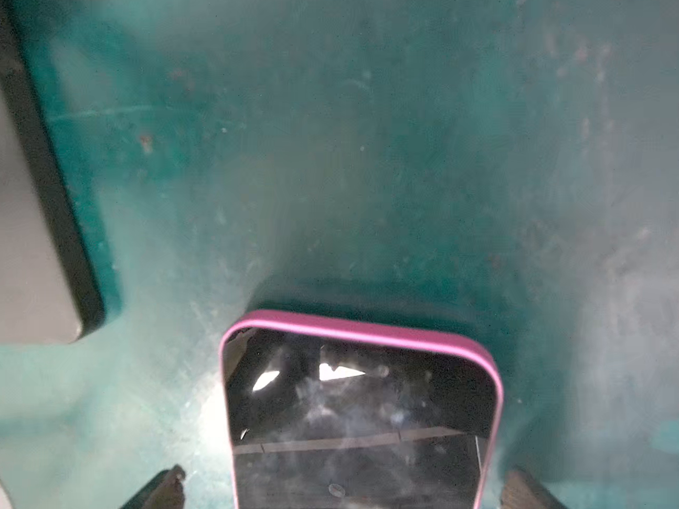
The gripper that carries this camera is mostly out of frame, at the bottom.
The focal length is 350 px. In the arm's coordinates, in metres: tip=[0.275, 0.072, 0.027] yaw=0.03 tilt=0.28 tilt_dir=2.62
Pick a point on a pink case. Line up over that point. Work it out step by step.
Pink case: pixel (360, 447)
Spot straight below the gripper: (344, 468)
Offset right in the picture: about 0.005 m
Offset up in the picture: about 0.008 m
Picture right, in the arm's axes = (cos(yaw), sin(yaw)) = (cos(0.03), sin(0.03)) = (1.000, 0.030)
Picture up, in the arm's axes = (-sin(yaw), cos(yaw)) = (-0.030, 1.000)
Move = offset right * picture right + offset up * picture up = 0.005 * (1.000, 0.030) + 0.008 * (-0.030, 1.000) = (0.005, 0.008) m
Target = tip + move = (0.275, 0.072) + (0.005, 0.008) = (0.280, 0.080) m
Length of the move = sqrt(0.005^2 + 0.008^2) = 0.009 m
Lined up already (within 0.02 m)? 0.009 < 0.02, so yes
